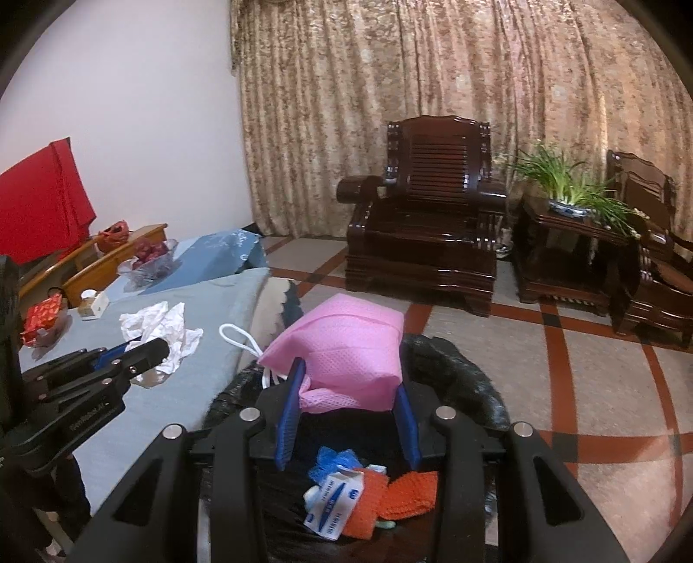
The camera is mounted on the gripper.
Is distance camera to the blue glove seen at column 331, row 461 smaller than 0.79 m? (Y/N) Y
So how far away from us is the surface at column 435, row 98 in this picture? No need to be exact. roughly 1.4 m
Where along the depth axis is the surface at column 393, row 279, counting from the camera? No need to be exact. roughly 1.4 m
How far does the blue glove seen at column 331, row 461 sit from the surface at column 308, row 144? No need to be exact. roughly 2.3 m
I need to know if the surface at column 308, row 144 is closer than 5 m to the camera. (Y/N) Y
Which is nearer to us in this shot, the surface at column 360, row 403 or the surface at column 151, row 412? the surface at column 360, row 403
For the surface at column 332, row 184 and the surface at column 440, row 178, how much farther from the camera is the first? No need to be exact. roughly 0.6 m
